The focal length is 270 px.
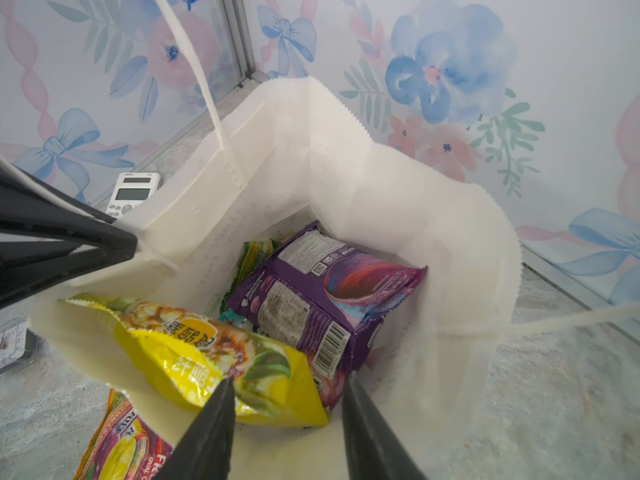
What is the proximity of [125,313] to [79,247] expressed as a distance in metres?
0.040

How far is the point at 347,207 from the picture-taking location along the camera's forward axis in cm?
22.8

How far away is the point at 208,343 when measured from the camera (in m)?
0.132

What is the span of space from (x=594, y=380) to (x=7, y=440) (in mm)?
738

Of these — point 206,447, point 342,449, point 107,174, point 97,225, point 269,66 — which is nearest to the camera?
point 206,447

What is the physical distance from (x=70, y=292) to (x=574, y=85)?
0.439 metres

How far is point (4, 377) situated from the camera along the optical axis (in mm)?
331

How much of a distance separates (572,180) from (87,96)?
68.3 cm

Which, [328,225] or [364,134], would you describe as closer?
[364,134]

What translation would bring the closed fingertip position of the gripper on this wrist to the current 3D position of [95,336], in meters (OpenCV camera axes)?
(-0.106, -0.003, 0.035)

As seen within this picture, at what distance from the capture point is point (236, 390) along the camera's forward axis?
0.112 metres

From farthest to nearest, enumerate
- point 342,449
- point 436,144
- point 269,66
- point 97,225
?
point 269,66, point 436,144, point 342,449, point 97,225

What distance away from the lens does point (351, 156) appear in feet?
0.588

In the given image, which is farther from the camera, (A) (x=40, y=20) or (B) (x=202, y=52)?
(B) (x=202, y=52)

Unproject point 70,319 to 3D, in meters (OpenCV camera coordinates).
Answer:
(-0.130, 0.039, 0.125)

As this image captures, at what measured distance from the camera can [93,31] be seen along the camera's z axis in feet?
1.175

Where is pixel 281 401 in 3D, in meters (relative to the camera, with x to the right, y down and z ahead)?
(-0.018, 0.067, 0.119)

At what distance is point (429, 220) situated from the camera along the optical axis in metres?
0.188

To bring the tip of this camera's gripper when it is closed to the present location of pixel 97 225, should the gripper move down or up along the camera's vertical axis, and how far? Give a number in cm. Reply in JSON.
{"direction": "up", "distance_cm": 5.7}

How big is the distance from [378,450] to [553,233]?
1.481ft

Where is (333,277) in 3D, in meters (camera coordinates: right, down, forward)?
(0.009, 0.030, 0.234)

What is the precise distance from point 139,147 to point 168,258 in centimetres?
47.7

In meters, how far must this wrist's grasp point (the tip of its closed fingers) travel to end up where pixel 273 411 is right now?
0.031

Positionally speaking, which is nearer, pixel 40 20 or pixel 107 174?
pixel 40 20

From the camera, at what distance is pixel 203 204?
0.545 feet

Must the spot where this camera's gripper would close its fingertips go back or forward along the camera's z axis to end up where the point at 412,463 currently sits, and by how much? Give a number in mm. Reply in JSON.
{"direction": "back", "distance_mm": 30}

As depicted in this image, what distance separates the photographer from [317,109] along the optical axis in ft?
0.580
